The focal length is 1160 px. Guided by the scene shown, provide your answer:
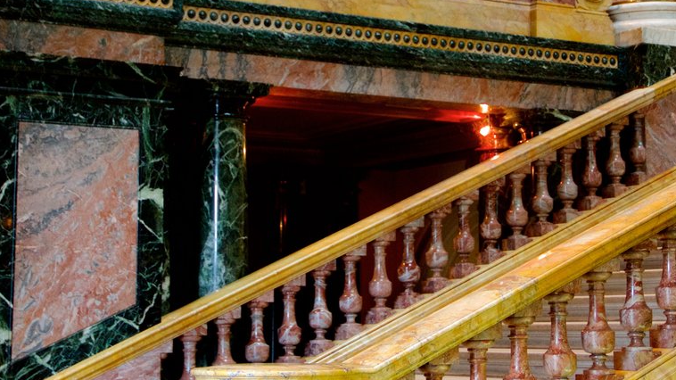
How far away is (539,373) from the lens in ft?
17.5

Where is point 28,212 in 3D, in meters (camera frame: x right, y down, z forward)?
(-1.42, 0.10, 5.44)

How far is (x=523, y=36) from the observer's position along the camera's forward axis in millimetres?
7291

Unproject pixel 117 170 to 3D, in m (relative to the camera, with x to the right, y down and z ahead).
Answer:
(-1.07, -0.09, 5.67)

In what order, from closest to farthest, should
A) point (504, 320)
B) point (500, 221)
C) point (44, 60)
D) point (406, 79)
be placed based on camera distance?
point (504, 320), point (44, 60), point (406, 79), point (500, 221)

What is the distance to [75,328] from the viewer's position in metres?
5.52

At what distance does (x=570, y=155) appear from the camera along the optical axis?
6.28 m

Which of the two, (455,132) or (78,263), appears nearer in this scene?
(78,263)

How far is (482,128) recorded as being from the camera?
816 centimetres

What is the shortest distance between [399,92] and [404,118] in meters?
2.15

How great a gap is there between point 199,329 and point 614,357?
2232 mm

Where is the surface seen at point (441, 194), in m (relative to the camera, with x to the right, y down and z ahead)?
(0.51, 0.02, 5.79)

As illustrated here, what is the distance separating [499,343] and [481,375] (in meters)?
2.54

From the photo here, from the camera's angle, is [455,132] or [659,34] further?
[455,132]

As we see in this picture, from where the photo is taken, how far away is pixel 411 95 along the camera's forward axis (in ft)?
22.8

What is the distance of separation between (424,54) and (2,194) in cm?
267

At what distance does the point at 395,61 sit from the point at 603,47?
5.21ft

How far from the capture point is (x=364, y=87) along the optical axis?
6.79 meters

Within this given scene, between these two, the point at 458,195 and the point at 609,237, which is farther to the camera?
the point at 458,195

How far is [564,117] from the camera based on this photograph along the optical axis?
24.6 ft

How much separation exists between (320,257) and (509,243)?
117 centimetres

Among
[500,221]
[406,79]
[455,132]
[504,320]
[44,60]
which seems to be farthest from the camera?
[455,132]

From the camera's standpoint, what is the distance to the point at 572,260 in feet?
12.3
